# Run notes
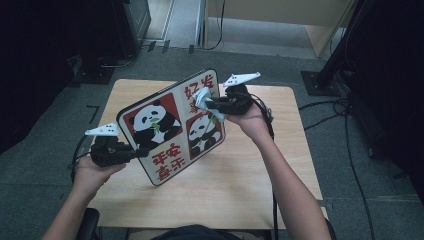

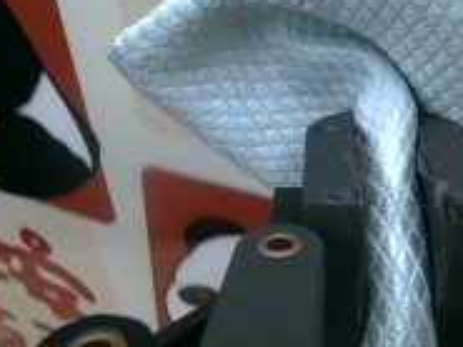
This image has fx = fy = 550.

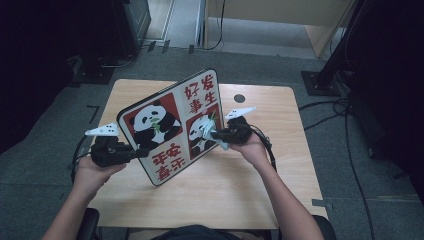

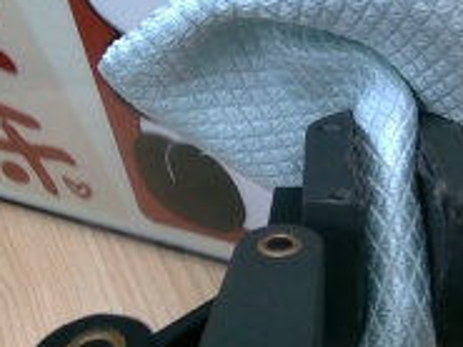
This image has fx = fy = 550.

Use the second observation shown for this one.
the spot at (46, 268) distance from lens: 237 millimeters
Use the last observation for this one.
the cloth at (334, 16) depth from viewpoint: 82 millimeters
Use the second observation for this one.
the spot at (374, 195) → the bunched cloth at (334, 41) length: 27 millimeters
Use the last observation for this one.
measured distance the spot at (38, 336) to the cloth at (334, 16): 184 millimeters
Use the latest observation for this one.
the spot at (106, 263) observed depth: 226 millimeters
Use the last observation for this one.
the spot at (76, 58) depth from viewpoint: 155 millimeters
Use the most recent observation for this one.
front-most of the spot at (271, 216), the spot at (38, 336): the spot at (271, 216)
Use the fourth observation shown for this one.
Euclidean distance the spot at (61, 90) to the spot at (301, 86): 97 millimeters
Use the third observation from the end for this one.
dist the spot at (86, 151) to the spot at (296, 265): 122 millimeters
